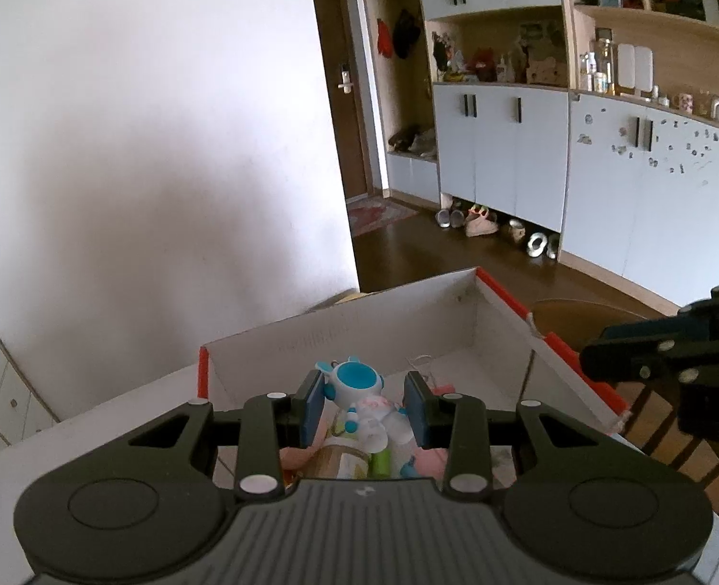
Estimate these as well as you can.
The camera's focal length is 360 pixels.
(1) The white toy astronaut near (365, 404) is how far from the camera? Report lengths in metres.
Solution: 0.134 metres
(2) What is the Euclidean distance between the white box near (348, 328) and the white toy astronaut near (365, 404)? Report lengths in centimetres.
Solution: 18.8 centimetres
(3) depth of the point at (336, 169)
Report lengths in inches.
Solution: 43.4 inches
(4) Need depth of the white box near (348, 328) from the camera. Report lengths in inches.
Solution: 12.6 inches
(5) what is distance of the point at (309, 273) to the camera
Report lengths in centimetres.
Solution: 121.9 centimetres
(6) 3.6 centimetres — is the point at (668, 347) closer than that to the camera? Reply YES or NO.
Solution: NO
